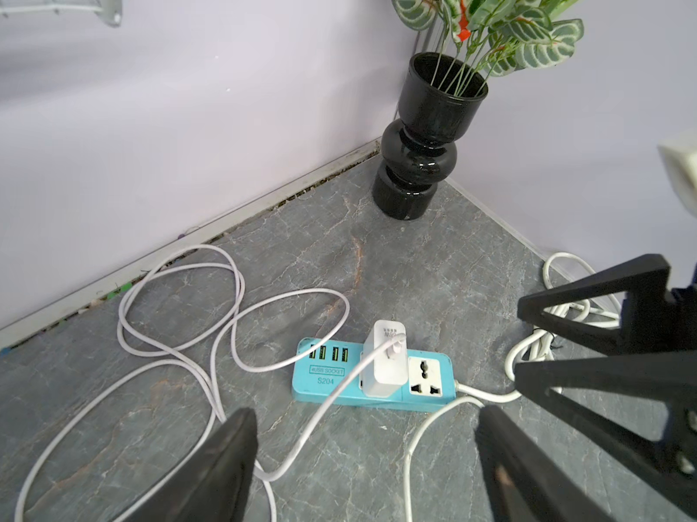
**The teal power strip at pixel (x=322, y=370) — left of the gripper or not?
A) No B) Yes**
B

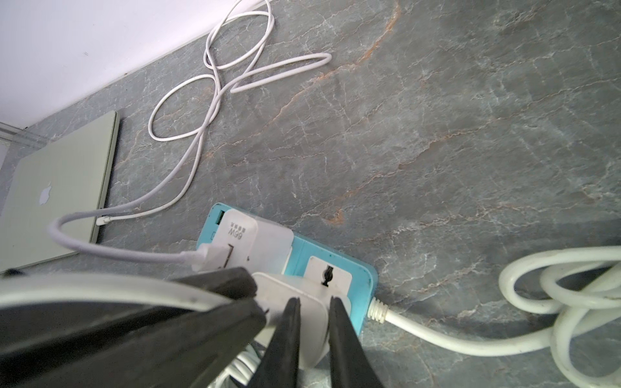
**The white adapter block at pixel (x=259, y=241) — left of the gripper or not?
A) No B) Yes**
B

